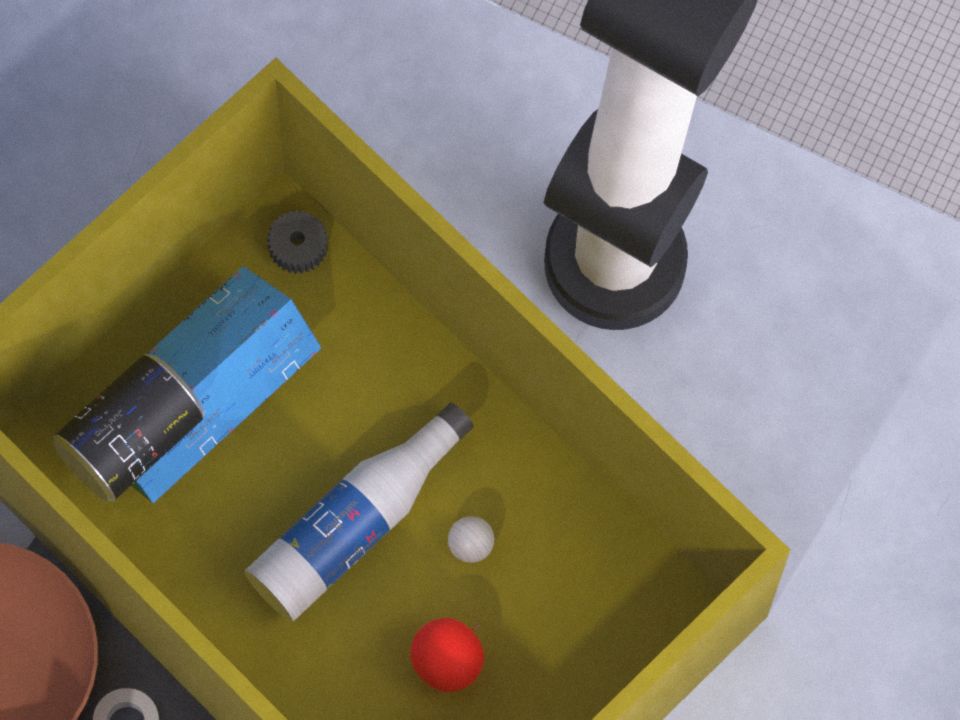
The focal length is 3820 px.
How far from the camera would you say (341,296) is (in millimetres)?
3374

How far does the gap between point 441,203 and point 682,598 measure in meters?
0.418

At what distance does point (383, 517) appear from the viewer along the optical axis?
325.9cm

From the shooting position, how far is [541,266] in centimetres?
338.8

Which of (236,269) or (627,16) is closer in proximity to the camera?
(627,16)

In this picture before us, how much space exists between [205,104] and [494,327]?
381 mm

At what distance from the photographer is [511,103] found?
343.6 cm

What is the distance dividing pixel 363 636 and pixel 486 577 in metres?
0.118

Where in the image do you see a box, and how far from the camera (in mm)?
(229, 365), 3260 mm

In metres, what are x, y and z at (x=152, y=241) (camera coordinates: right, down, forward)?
(-0.280, -0.101, 3.273)

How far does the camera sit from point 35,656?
3.266 metres

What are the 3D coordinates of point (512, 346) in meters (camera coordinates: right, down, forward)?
(0.028, -0.011, 3.238)

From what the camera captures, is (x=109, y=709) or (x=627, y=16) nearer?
(x=627, y=16)

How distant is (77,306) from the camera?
10.655 feet

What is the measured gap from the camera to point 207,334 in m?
3.283

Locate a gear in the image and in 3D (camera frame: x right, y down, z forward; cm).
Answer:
(293, 231), at (-16.4, -11.3, 337.1)

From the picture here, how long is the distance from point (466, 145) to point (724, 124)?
233 millimetres

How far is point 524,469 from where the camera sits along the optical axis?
3326 mm
